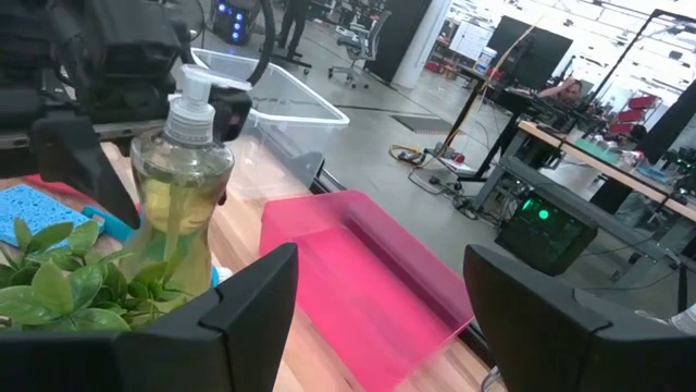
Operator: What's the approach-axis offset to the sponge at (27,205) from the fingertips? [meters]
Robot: 0.249 m
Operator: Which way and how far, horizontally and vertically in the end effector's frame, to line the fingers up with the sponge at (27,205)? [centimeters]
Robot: 35.2 cm left and 8.4 cm down
